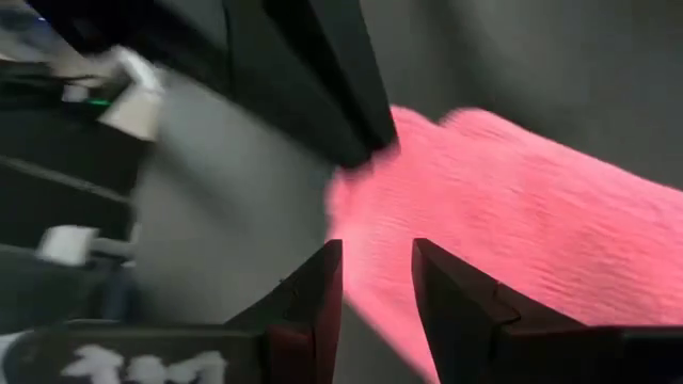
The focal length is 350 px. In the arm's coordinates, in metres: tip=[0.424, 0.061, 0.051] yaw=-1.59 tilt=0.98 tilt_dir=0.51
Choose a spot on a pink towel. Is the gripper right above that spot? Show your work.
Pink towel: pixel (566, 225)
Spot straight below the gripper: (448, 282)
Offset right in the picture ~ 0.049 m
Offset up in the picture ~ 0.016 m
Picture right, in the arm's axes = (cos(yaw), sin(yaw)) = (cos(-1.59), sin(-1.59)) = (-0.019, -1.000)
Picture up, in the arm's axes = (-sin(yaw), cos(yaw)) = (1.000, -0.019)
Move = offset right * picture right + offset up * picture up = 0.049 * (-0.019, -1.000) + 0.016 * (1.000, -0.019) = (0.015, -0.049) m
New position = tip + move = (0.424, 0.061) + (0.015, -0.049) = (0.439, 0.012) m
Length of the move = sqrt(0.015**2 + (-0.049)**2) = 0.051 m
Lined up (within 0.02 m)? 0.051 >= 0.02, so no
